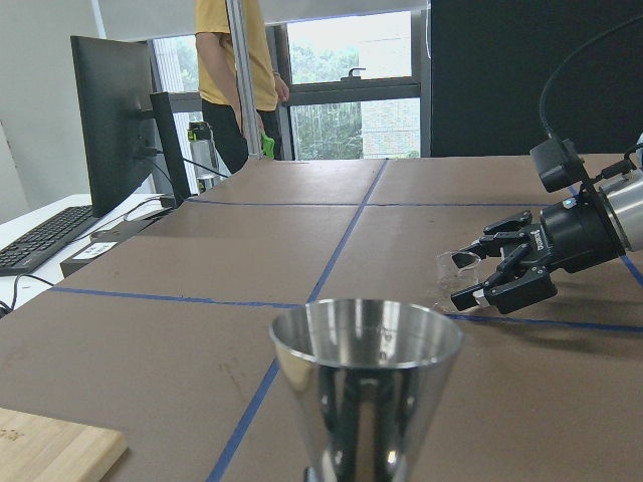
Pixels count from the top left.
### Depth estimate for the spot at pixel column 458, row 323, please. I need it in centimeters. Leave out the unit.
52.1

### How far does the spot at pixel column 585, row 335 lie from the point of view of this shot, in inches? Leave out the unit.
19.0

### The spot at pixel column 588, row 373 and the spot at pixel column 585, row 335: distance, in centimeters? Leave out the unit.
6.2

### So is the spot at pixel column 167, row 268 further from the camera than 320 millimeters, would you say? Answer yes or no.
Yes.

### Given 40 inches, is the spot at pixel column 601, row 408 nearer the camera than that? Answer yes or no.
Yes.

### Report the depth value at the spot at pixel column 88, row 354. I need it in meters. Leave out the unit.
0.524

